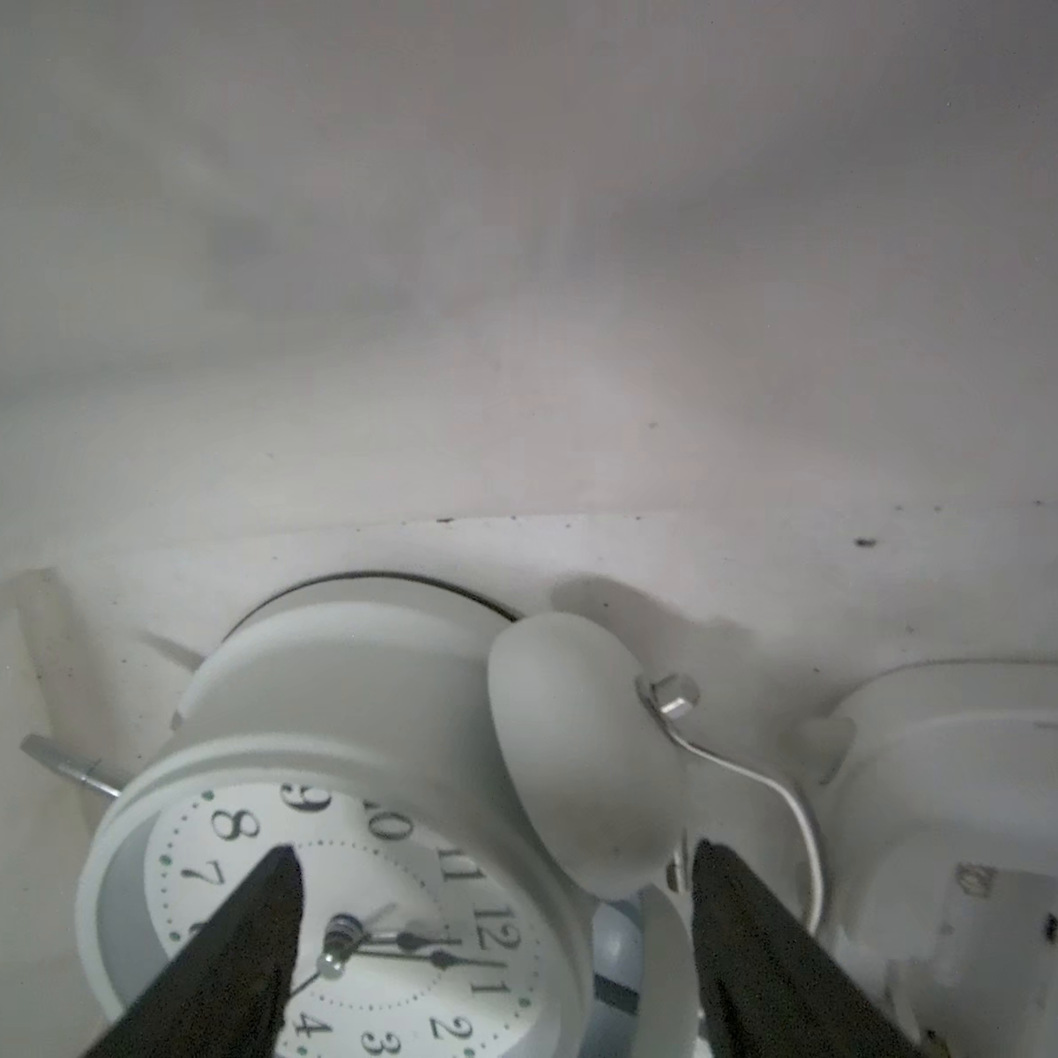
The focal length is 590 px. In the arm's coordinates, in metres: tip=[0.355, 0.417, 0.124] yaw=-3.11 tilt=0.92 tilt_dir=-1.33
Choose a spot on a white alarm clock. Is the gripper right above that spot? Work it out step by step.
White alarm clock: pixel (406, 861)
Spot straight below the gripper: (536, 866)
Error right in the picture ≈ -0.027 m
Error up in the picture ≈ 0.001 m
Picture right, in the arm's axes = (cos(yaw), sin(yaw)) = (cos(-3.11), sin(-3.11)) = (-1.000, -0.032)
Picture up, in the arm's axes = (-sin(yaw), cos(yaw)) = (0.032, -1.000)
Move = error right × picture right + error up × picture up = -0.027 × (-1.000, -0.032) + 0.001 × (0.032, -1.000) = (0.027, 0.000) m
Target = tip + move = (0.355, 0.417) + (0.027, 0.000) = (0.382, 0.417) m
Distance to move = √(0.027² + 0.000²) = 0.027 m
Lined up (within 0.02 m)? 0.027 ≥ 0.02, so no
